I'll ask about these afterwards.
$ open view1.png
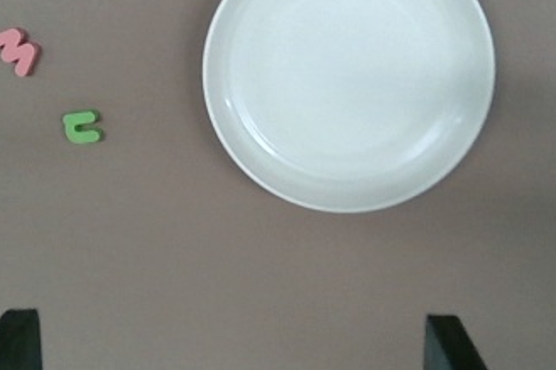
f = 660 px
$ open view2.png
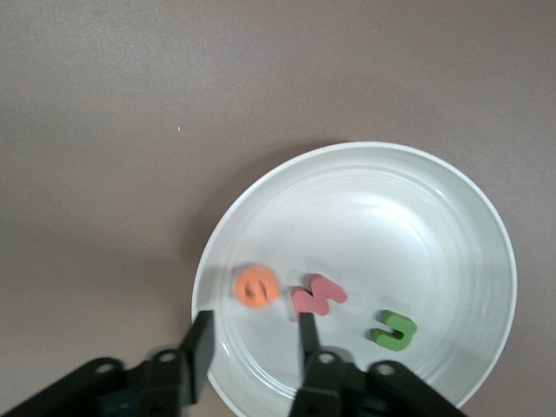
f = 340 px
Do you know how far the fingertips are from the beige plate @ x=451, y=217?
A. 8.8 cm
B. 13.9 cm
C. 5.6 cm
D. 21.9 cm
B
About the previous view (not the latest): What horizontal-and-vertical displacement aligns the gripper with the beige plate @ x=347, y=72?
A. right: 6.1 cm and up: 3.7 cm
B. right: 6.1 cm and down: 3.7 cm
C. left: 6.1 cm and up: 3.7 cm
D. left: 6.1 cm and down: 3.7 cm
A
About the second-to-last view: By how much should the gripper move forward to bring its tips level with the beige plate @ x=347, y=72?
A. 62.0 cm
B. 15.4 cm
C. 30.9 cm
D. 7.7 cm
C
